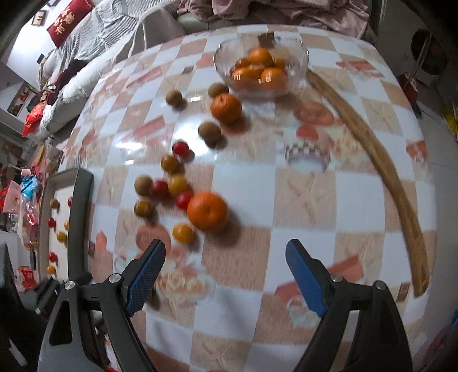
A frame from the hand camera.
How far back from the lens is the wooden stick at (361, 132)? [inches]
5.9
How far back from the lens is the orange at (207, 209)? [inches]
5.9
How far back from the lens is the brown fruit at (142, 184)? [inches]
7.4
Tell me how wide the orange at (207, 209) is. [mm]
38
